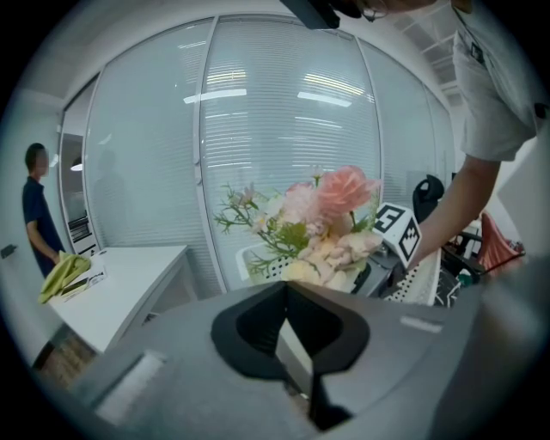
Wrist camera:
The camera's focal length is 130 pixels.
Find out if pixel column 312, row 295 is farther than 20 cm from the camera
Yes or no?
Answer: No.
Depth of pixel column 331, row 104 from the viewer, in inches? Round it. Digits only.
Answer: 23
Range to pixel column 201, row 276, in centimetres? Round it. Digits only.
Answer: 68
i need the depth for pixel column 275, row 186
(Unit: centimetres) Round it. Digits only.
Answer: 65
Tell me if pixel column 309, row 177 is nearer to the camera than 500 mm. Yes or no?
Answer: No.
